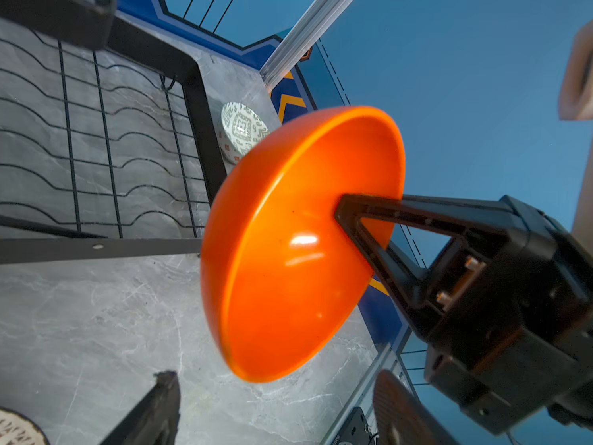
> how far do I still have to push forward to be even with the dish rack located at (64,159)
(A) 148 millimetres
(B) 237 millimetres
B
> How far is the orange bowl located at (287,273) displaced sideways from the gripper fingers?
6 millimetres to the right.
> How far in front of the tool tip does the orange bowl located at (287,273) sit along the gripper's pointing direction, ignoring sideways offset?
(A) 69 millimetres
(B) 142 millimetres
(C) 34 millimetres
A
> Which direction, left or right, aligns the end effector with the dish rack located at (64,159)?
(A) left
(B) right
A
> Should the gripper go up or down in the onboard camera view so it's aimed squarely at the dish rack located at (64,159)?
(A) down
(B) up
B
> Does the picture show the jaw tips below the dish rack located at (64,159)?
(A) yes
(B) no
A
